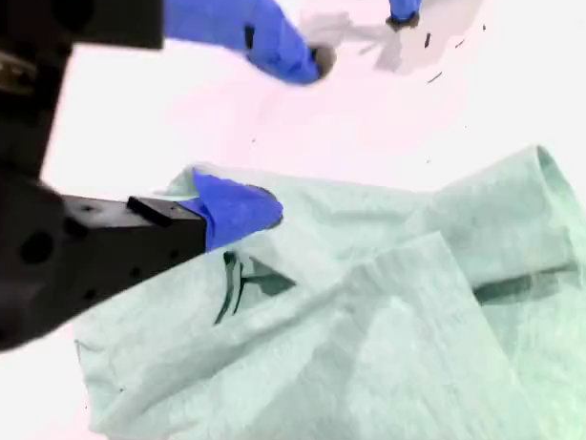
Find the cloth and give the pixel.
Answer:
(420, 313)

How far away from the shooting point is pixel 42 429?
0.189 metres

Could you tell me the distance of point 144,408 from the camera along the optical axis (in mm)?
154

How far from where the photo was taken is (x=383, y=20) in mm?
216

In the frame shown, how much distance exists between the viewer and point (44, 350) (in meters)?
0.221

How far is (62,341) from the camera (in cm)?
21.6

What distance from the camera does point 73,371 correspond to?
0.650 feet

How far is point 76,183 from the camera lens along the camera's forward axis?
31.7cm

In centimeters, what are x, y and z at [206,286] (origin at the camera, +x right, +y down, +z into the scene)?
(-4.0, 3.1, 17.5)

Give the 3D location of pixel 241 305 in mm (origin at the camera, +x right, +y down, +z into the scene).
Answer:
(-23, 38, 167)

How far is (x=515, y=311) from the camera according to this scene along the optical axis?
117mm
